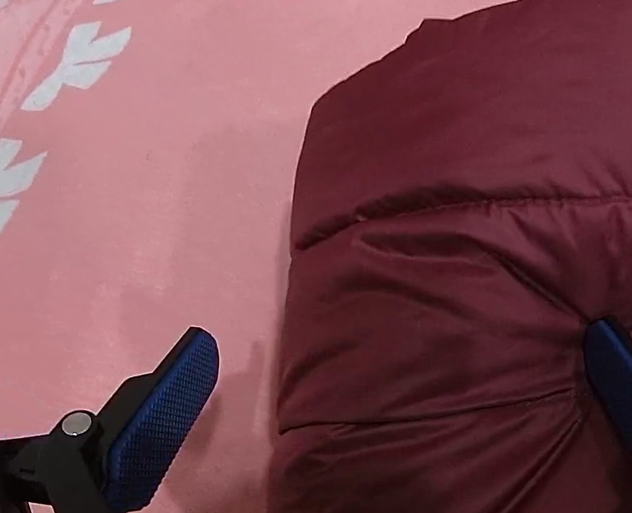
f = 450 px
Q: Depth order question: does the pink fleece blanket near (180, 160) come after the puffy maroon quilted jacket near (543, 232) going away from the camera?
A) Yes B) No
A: A)
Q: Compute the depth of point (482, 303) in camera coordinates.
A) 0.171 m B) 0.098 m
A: B)
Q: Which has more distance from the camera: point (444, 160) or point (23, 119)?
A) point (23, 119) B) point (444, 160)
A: A)
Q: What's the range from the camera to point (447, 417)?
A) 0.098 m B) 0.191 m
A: A)
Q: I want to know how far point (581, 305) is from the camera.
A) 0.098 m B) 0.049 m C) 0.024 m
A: A)
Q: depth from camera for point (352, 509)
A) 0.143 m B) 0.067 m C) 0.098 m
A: C)
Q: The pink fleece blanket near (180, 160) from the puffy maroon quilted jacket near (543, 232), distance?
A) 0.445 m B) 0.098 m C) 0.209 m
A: C)
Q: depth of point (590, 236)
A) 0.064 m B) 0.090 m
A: B)
